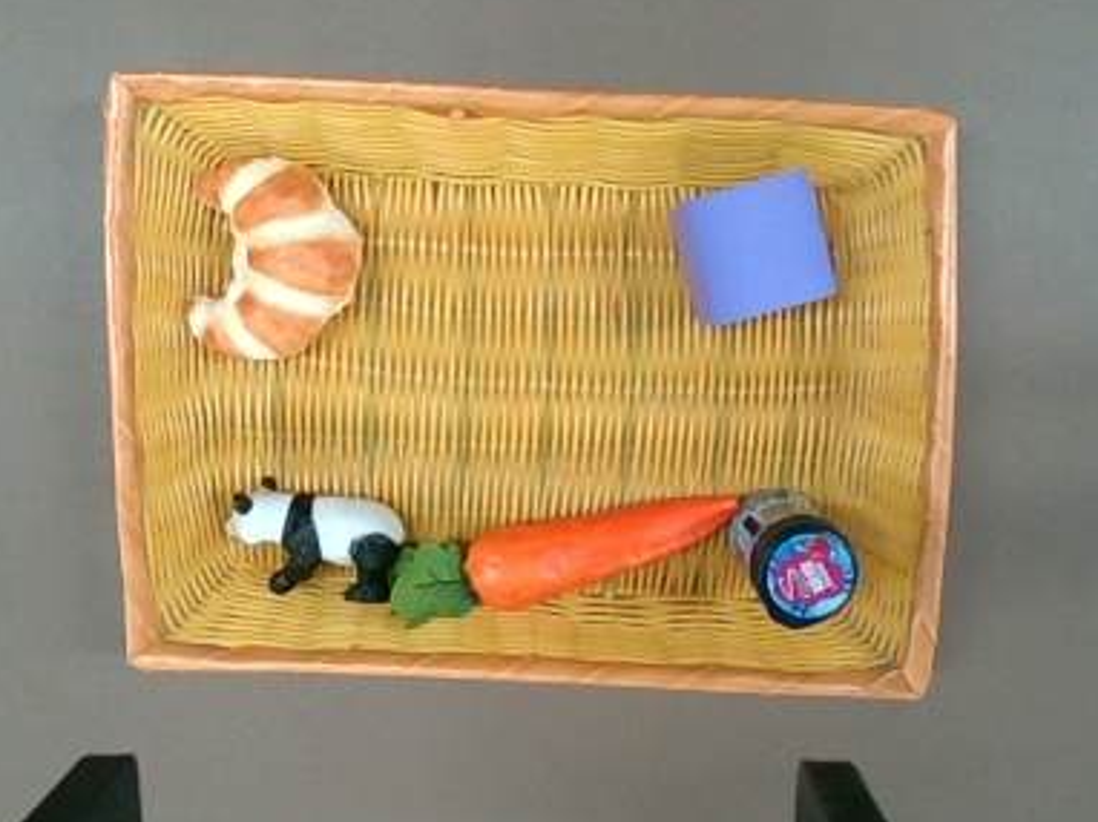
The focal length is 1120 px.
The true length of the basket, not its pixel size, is 40 centimeters.
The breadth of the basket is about 28 centimeters.
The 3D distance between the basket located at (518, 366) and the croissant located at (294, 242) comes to 13 centimeters.
